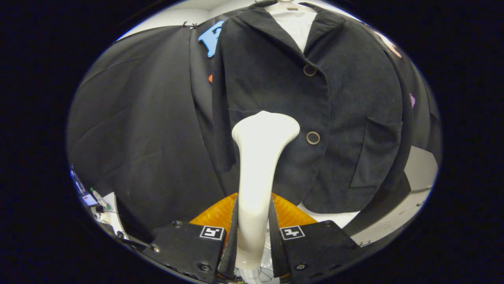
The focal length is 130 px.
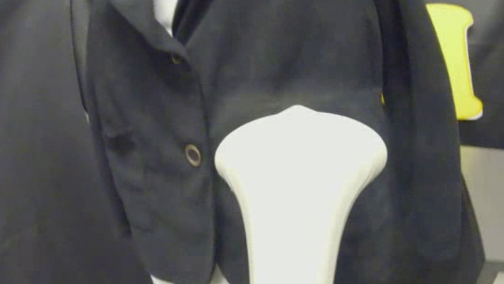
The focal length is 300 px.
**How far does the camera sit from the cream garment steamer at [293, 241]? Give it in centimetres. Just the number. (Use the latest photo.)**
12.2

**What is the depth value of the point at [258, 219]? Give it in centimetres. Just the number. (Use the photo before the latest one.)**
9.9

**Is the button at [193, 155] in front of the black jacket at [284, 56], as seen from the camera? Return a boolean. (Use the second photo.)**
False

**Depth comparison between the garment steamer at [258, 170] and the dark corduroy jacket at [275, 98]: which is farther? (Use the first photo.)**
dark corduroy jacket

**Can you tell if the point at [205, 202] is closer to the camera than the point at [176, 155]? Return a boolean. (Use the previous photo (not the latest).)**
False

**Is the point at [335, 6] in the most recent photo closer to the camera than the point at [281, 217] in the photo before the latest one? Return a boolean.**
False

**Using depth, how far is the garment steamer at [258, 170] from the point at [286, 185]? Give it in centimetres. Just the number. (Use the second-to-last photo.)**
14.2

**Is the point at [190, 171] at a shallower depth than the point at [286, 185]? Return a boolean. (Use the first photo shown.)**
False

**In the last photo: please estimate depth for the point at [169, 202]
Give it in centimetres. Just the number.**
34.3

